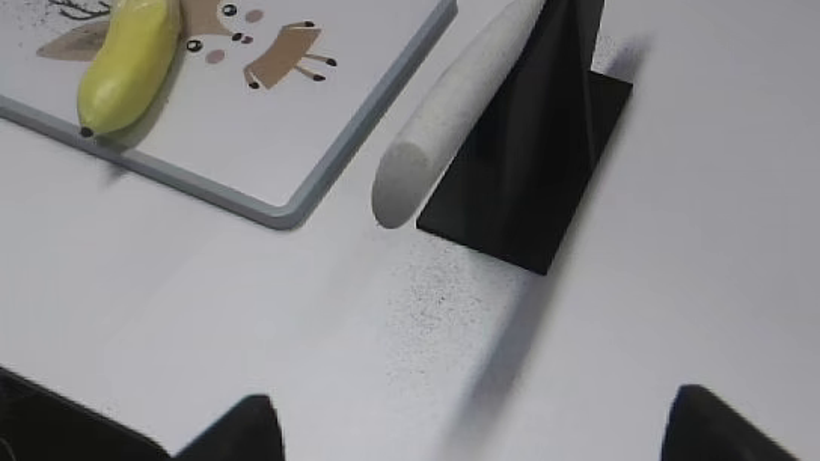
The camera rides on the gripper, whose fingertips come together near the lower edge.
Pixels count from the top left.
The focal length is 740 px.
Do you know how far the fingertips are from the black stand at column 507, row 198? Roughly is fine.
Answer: Roughly 26 centimeters
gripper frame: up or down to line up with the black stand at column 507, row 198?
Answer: Down
